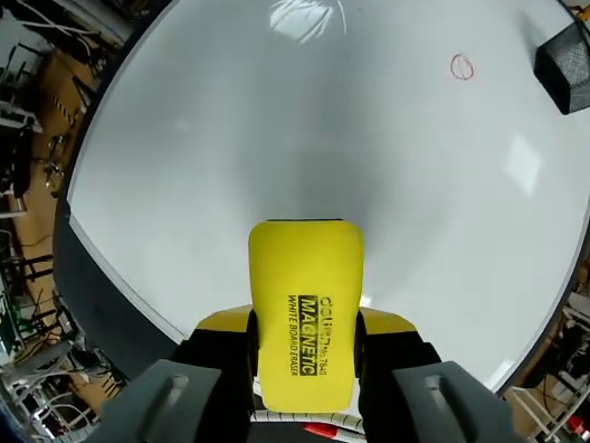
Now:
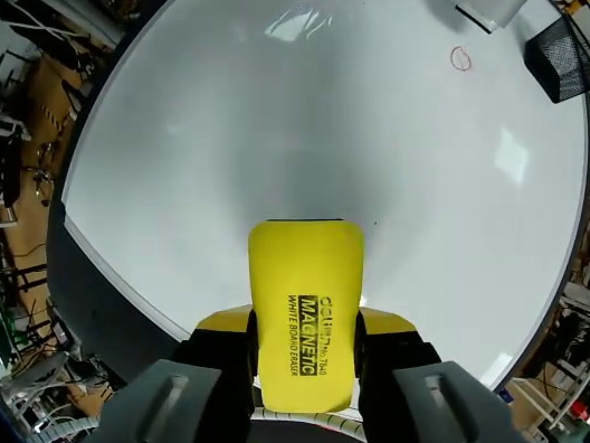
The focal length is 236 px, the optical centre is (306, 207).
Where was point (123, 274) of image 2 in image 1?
[125, 269]
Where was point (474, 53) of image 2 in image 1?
[478, 59]
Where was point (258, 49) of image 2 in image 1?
[266, 49]
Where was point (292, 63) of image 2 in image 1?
[299, 63]
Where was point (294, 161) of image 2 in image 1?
[298, 162]
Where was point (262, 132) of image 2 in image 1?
[267, 132]
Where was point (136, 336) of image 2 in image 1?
[136, 330]
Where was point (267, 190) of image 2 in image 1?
[271, 190]
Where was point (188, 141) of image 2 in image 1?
[194, 139]
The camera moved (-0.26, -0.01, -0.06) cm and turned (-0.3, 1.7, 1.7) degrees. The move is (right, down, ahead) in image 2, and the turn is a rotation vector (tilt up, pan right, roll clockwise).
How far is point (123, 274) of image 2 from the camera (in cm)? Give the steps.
Match in image 1: (125, 269)
Lens distortion: too large to triangulate
Estimated depth ≈ 16.7 cm
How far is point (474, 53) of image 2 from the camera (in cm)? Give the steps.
Match in image 1: (478, 59)
Lens distortion: too large to triangulate
Estimated depth ≈ 14.9 cm
